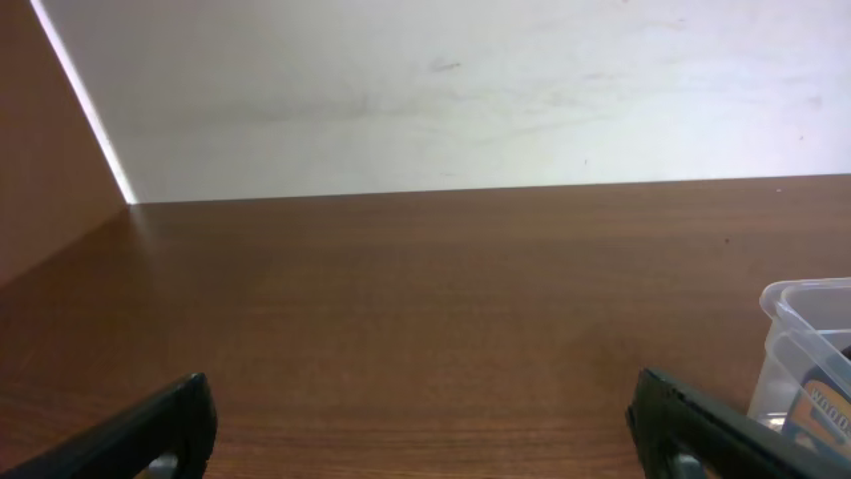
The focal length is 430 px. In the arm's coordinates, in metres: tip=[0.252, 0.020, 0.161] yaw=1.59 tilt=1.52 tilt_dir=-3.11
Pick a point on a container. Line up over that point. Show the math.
Container: pixel (799, 403)
Going straight down, the gripper lands: below the picture
Gap right in the picture ≈ 0.177 m
Gap up in the picture ≈ 0.081 m
Picture right, in the arm's axes = (cos(yaw), sin(yaw)) = (cos(1.59), sin(1.59)) = (-0.019, 1.000)
Picture up, in the arm's axes = (-sin(yaw), cos(yaw)) = (-1.000, -0.019)
Move = gap right · picture right + gap up · picture up = 0.177 · (-0.019, 1.000) + 0.081 · (-1.000, -0.019) = (-0.084, 0.175) m
Goal = tip + move = (0.252, 0.020) + (-0.084, 0.175) = (0.168, 0.195) m
Distance to move = √((-0.084)² + 0.175²) = 0.194 m
Lined up already (within 0.02 m)? 0.194 ≥ 0.02, so no
